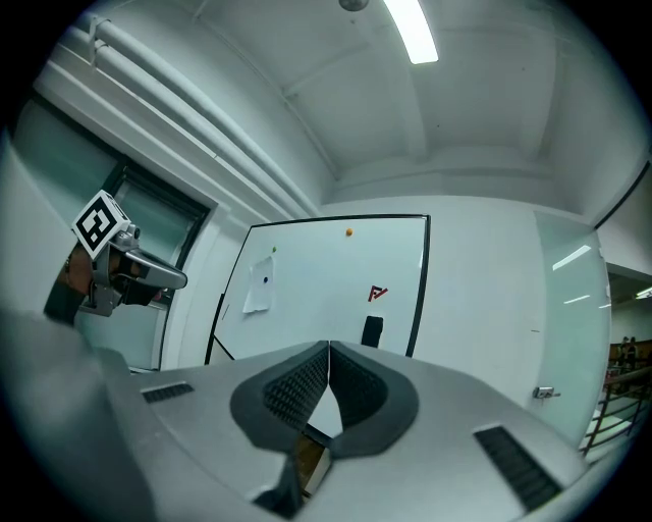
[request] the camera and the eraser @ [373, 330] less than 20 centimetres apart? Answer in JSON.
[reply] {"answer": false}
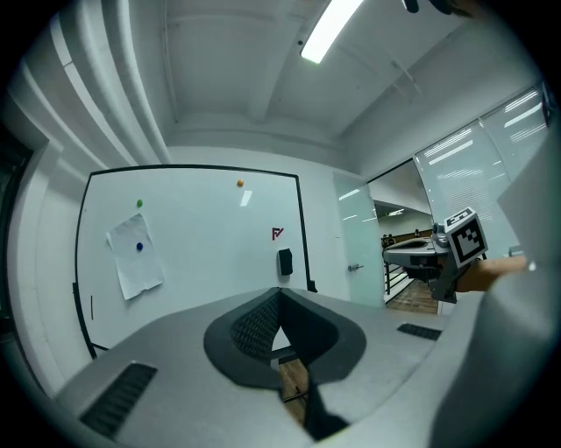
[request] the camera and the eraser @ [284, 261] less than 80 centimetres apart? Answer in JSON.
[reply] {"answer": true}
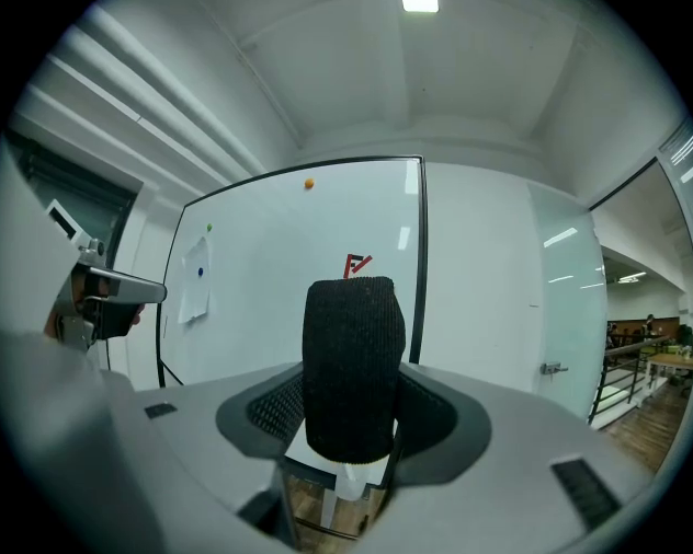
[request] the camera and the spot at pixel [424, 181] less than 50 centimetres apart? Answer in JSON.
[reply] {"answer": true}
